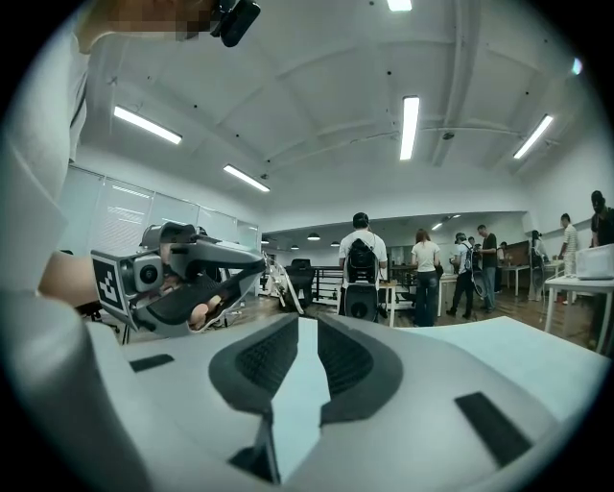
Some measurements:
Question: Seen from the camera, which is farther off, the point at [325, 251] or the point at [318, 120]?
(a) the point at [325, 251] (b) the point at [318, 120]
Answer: (a)

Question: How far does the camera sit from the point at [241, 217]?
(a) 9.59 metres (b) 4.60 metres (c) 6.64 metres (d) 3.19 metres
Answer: (b)

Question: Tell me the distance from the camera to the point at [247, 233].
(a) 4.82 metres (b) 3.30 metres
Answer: (a)

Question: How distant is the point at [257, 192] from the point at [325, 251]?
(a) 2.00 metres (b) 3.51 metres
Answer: (b)

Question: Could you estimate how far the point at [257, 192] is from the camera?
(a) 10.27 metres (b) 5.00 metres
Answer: (b)

